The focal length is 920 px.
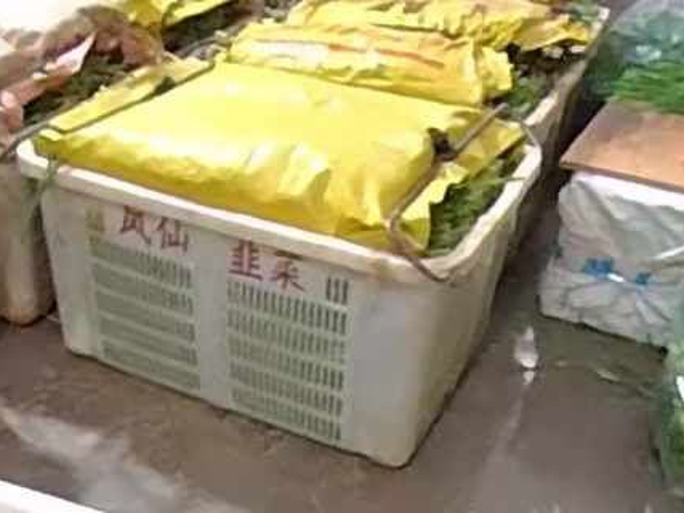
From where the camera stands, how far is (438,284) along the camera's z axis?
114.3cm

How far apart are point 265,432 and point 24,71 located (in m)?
0.691

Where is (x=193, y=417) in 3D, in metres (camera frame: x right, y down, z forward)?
(-0.226, 0.244, 1.385)

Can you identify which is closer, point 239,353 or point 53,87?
point 239,353

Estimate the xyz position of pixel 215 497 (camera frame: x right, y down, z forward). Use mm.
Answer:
(-170, 324, 1229)

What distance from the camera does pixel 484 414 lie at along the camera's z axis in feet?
4.716

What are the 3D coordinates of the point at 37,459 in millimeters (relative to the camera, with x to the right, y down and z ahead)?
(-424, 282, 1267)

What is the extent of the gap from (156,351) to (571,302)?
767mm

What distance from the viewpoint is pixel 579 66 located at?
185.7cm

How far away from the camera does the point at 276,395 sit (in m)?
1.321

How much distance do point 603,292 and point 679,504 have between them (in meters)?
0.486

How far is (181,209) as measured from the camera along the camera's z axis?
3.963 feet

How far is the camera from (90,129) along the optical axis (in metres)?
1.258

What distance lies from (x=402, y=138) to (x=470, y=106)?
22.6 cm

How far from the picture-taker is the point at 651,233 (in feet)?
5.167

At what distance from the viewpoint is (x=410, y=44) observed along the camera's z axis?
5.374 feet

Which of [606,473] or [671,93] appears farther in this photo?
[671,93]

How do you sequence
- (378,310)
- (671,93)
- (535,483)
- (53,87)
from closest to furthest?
(378,310), (535,483), (53,87), (671,93)

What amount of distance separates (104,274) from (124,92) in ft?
0.982

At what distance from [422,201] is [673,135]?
86.8 cm

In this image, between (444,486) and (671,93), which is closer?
(444,486)

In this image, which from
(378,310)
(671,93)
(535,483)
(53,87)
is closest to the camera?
(378,310)

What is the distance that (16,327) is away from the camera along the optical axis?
1533mm
